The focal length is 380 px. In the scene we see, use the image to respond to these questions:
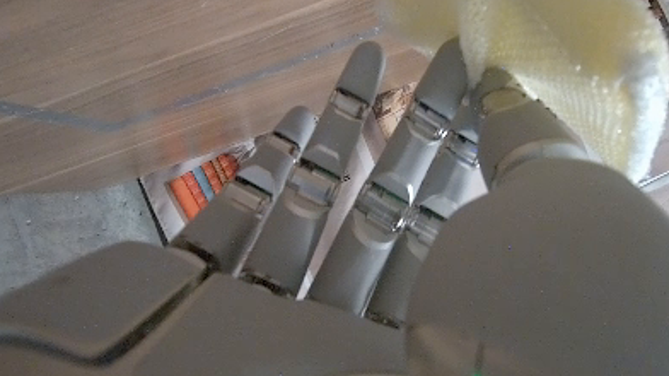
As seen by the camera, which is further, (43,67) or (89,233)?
(89,233)

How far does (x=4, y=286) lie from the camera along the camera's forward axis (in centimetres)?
48.9

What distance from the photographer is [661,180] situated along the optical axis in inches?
21.34

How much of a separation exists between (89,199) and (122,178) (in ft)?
0.232

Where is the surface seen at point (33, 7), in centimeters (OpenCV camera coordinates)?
(-14.4, -8.0, 20.5)

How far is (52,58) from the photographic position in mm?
254

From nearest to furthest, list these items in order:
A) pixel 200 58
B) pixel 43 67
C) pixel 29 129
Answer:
pixel 43 67 < pixel 200 58 < pixel 29 129

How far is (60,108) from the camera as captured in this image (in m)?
0.324

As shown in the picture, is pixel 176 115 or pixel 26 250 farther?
pixel 26 250

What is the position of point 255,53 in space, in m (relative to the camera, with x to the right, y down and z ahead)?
(-0.064, -0.102, 0.331)

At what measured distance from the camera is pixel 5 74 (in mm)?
256

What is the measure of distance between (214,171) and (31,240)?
0.258 metres

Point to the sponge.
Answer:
[555, 14]

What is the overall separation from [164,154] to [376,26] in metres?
0.376

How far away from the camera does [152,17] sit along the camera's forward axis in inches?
9.47

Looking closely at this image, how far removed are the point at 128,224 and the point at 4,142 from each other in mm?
383

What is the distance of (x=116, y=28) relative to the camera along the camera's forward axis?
0.241 m

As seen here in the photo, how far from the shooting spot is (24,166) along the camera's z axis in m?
0.440
